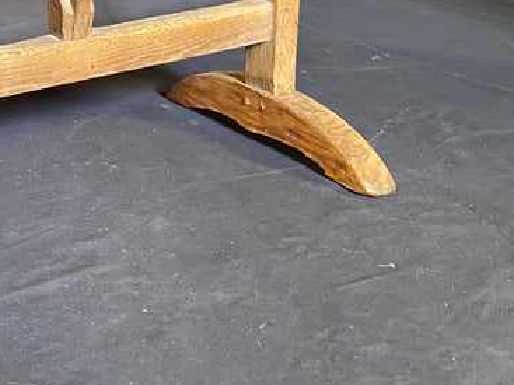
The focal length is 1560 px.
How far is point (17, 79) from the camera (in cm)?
179.3
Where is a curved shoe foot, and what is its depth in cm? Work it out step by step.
Location: (290, 126)
Edges: (189, 76), (394, 179)
Span in the image = √((394 - 189)² + (179 - 76)²) = 229 px
Real span ≈ 28.0 cm
Distance from the camera = focal length · real span / span in the image = 1560 · 28.0 / 229 = 190.7 cm
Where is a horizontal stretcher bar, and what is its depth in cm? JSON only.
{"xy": [44, 65], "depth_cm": 180.8}
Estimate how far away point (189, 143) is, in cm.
197.1
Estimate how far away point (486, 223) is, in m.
1.749
